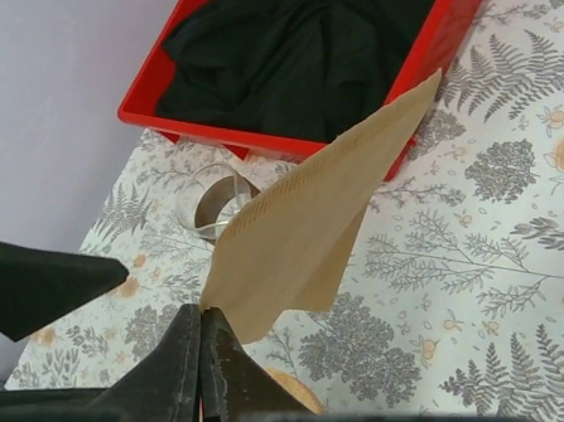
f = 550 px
**Question:** Range to the point at (501,355)?
**Answer:** ~44.1 centimeters.

**Question:** Distance from camera: which is greater, the point at (97,116) or the point at (422,239)?
**Answer:** The point at (97,116).

**Question:** I'd like to know the distance between the point at (459,71) and the point at (501,355).
**Answer:** ~29.0 centimeters.

**Question:** The point at (0,54) closer than 100 centimeters to the lens?
**Answer:** Yes.

**Question:** Measure the point at (422,239) to the point at (97,116), straight line.
**Answer:** ~56.6 centimeters.

**Question:** Tell me the distance between the point at (159,348) and the point at (27,354).
**Answer:** ~78.5 centimeters.

**Question:** what depth is the point at (159,348) at
**Answer:** ~10.3 centimeters.

